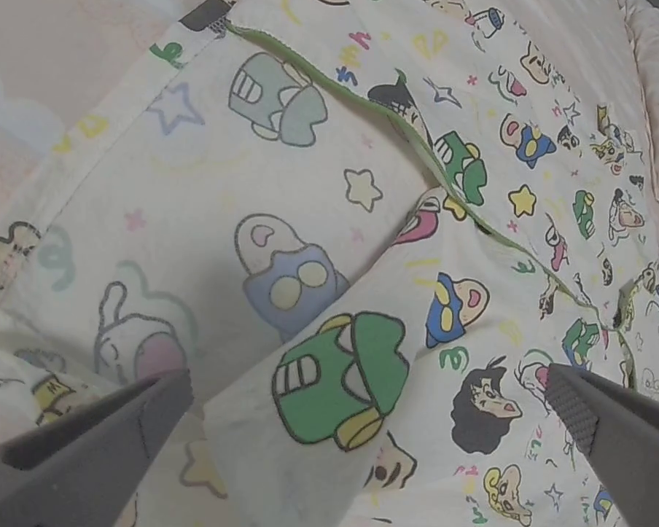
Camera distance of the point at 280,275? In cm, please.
14.4 centimetres
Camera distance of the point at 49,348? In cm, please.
9.9 centimetres
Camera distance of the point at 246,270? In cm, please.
13.7 centimetres
